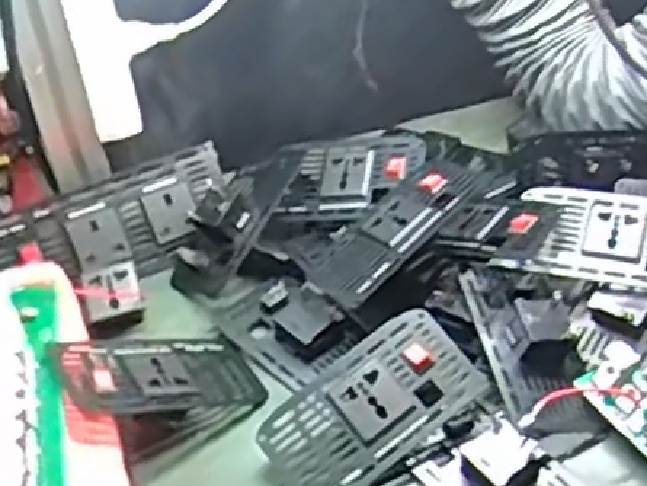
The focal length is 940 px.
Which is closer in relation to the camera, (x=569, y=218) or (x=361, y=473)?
(x=361, y=473)

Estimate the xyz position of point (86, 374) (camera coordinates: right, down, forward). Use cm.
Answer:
(-14.3, 7.9, 59.1)

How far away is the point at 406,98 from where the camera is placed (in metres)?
0.877

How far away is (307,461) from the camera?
1.912ft

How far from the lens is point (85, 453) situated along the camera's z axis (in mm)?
561

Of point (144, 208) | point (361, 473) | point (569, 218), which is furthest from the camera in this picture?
point (144, 208)

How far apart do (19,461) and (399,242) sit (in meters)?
0.265

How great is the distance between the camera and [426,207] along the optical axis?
640 millimetres

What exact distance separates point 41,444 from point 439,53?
0.477 m

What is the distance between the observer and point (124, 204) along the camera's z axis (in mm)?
742

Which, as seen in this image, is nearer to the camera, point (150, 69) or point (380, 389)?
point (380, 389)

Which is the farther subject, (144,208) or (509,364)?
(144,208)

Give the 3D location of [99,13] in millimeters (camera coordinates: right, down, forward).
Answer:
(-156, -160, 666)

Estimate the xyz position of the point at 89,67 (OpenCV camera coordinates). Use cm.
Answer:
(-16.6, -12.5, 68.1)

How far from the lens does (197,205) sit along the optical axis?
2.433ft

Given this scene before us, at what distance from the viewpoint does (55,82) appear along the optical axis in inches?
27.24

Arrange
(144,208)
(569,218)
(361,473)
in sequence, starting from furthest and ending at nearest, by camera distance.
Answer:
(144,208) > (569,218) > (361,473)

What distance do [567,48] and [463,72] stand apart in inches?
4.43

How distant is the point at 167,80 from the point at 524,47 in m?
0.297

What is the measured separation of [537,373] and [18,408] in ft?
1.018

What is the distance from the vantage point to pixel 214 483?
59.6 centimetres

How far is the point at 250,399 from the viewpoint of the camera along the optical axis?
2.035 ft

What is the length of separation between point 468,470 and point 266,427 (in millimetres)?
126
